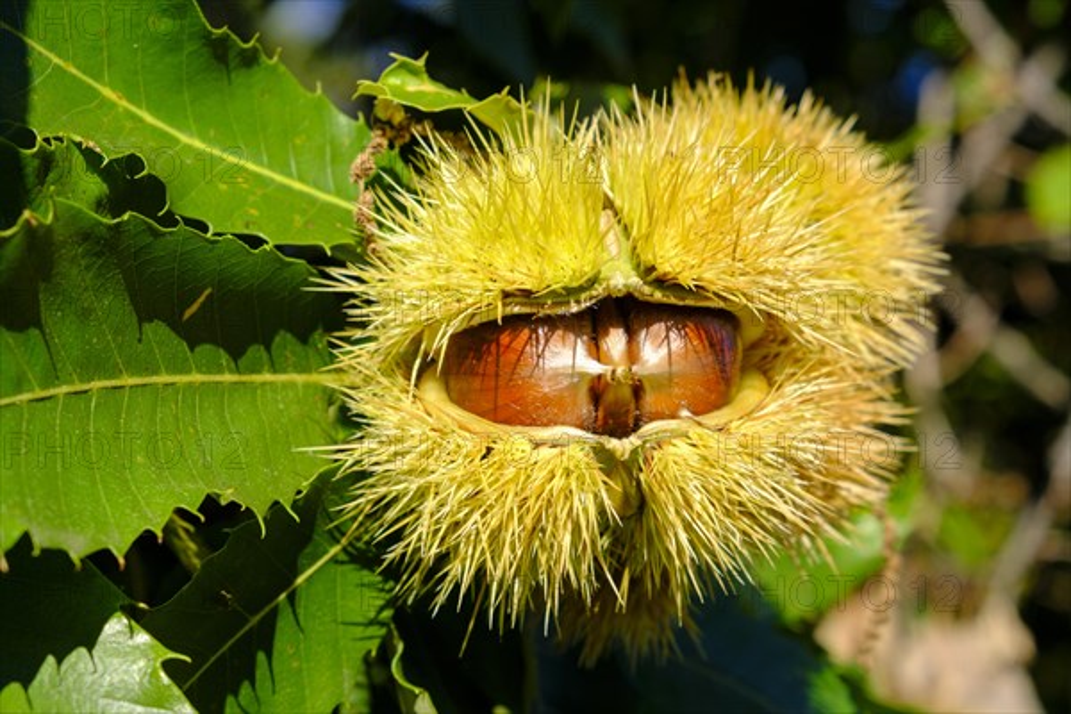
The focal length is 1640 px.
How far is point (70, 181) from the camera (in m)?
0.210
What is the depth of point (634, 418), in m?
0.218
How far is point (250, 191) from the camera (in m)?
0.232
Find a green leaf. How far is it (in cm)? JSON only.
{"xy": [438, 95], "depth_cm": 22.8}
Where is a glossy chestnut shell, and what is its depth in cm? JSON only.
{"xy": [597, 366], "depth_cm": 21.6}
